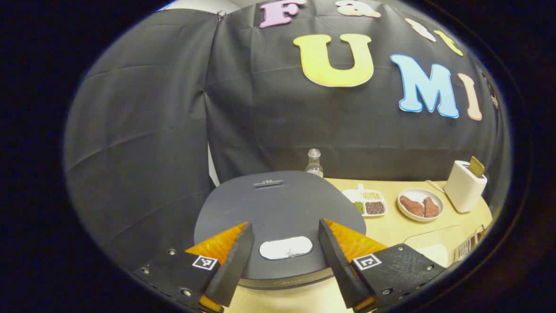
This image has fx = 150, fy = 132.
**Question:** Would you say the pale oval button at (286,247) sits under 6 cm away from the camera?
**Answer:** no

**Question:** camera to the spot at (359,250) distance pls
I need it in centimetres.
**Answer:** 7.7 cm

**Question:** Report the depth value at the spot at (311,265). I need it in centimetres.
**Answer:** 9.8 cm

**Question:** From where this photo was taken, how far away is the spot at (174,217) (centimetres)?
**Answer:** 62.0 cm

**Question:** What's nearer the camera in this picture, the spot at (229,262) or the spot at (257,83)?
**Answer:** the spot at (229,262)

